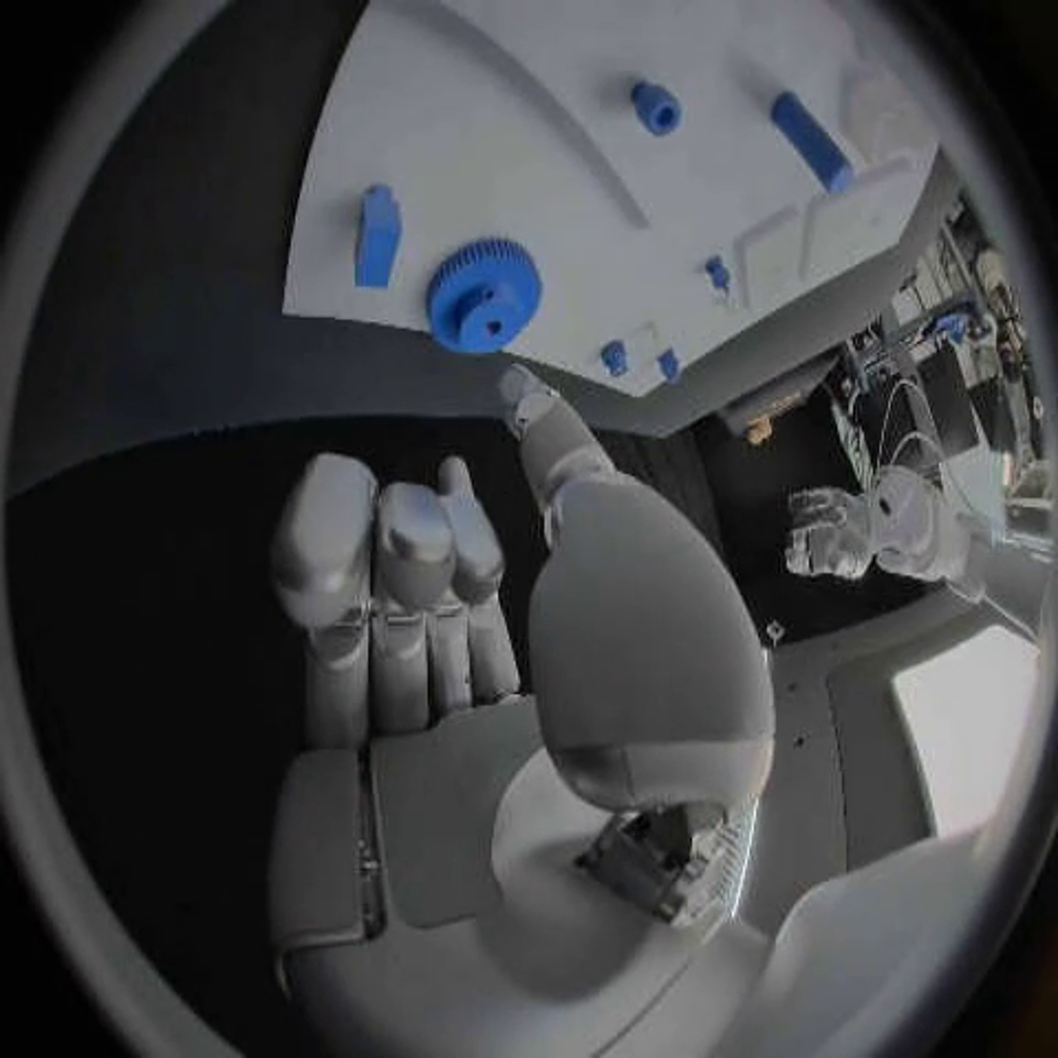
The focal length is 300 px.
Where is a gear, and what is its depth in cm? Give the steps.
Pixel: (486, 296)
Edge pixels: (483, 241), (483, 351)
Apparent size = 351 − 241 = 110 px
Real size ≈ 4.6 cm
Depth = focal length × real size / apparent size = 300 × 4.6 / 110 = 12.5 cm
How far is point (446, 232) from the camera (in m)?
0.101
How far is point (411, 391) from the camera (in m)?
0.203
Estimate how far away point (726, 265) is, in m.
0.154
